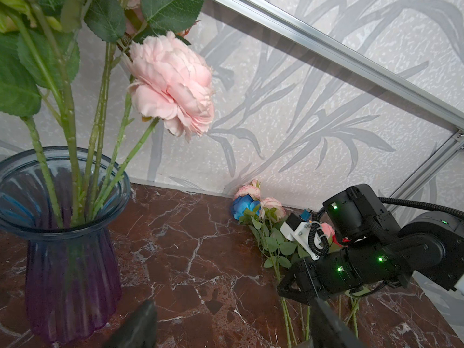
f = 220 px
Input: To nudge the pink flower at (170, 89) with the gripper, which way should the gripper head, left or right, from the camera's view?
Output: Left.
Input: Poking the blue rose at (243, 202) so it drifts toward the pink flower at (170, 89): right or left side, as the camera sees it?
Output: Right.
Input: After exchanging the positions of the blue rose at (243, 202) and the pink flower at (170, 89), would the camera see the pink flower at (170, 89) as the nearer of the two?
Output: No.
